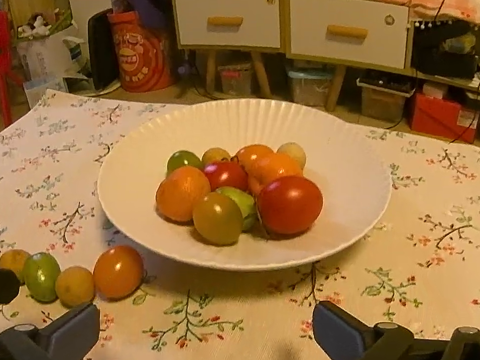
The real-world width of the olive-green tomato seen at (215,215) is close to 0.031 m.
Judging by eye, the white ribbed plate is 0.252 m from the camera.
The scene depth at the olive-green tomato seen at (215,215) is 0.211 m.
